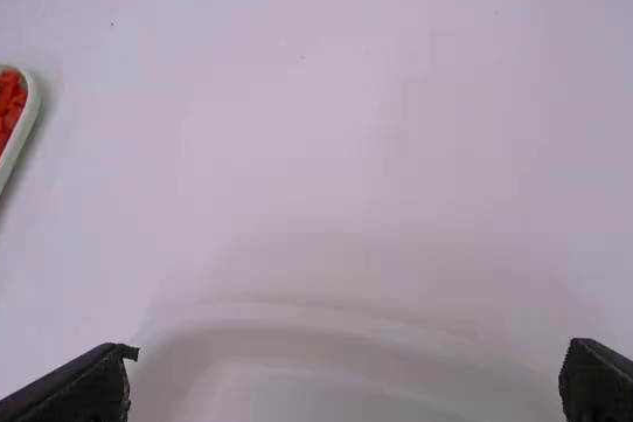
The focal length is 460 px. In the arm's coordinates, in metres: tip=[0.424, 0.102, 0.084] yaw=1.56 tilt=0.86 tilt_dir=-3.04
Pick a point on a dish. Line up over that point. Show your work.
Dish: at (355, 394)
Where the gripper would land: (382, 383)
Offset right in the image ≈ -0.012 m
Offset up in the image ≈ -0.004 m
Image right, in the arm's axes = (cos(yaw), sin(yaw)) = (cos(1.56), sin(1.56)) = (0.011, 1.000)
Image up, in the arm's axes = (-sin(yaw), cos(yaw)) = (-1.000, 0.011)
Move = offset right · image right + offset up · image up = -0.012 · (0.011, 1.000) + (-0.004) · (-1.000, 0.011) = (0.004, -0.012) m
Target = tip + move = (0.424, 0.102) + (0.004, -0.012) = (0.428, 0.090) m
Distance to move = √(0.004² + (-0.012)²) = 0.013 m
Lined up before the move (within 0.02 m)? 0.013 < 0.02, so yes
